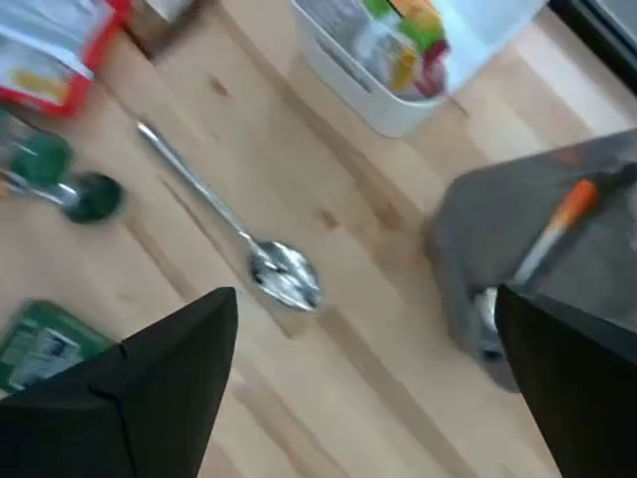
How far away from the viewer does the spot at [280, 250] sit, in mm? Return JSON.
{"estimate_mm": 336}
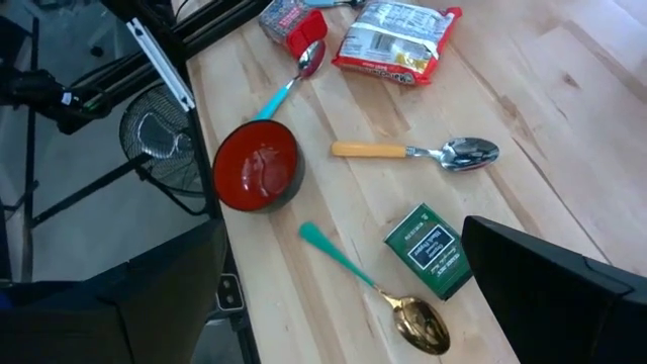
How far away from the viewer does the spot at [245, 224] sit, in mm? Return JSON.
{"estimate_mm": 436}
